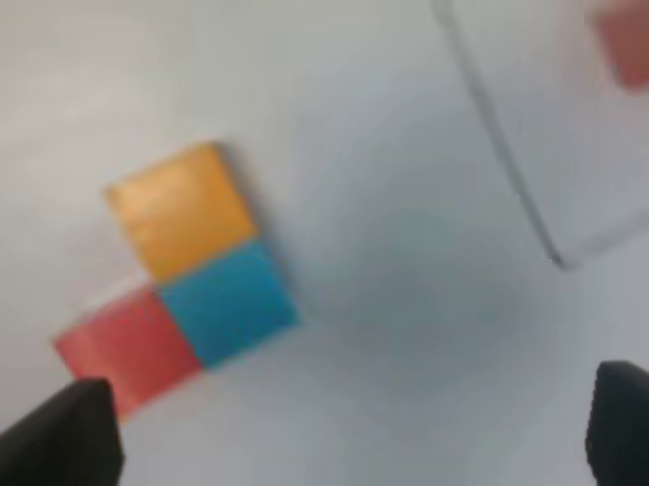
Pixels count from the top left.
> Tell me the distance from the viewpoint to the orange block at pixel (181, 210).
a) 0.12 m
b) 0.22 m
b
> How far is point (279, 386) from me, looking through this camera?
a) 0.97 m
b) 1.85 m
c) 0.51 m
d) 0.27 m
d
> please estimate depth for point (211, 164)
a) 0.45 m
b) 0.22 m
b
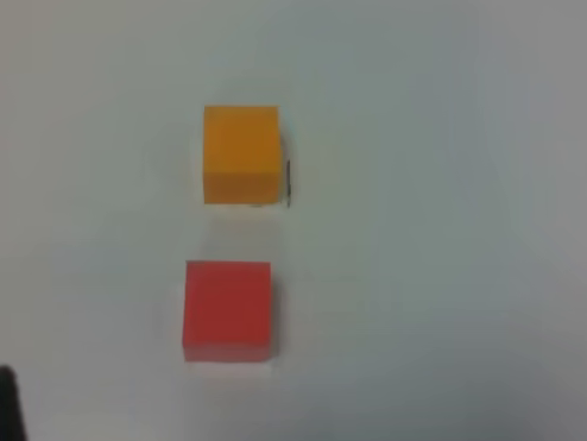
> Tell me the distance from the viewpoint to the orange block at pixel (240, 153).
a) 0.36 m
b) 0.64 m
a
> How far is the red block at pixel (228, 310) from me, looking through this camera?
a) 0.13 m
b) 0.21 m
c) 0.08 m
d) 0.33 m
d
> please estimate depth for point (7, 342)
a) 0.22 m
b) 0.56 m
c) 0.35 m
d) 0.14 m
c
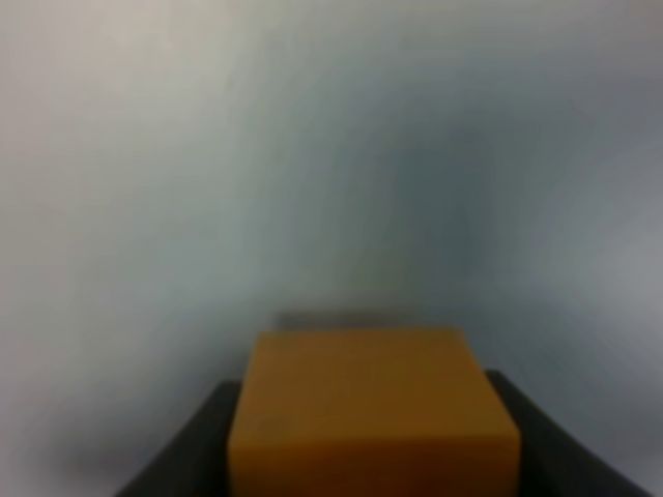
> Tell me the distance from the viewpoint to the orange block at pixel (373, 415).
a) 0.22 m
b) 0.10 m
b
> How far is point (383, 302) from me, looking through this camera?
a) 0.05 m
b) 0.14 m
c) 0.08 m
b
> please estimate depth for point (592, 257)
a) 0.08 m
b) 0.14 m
b
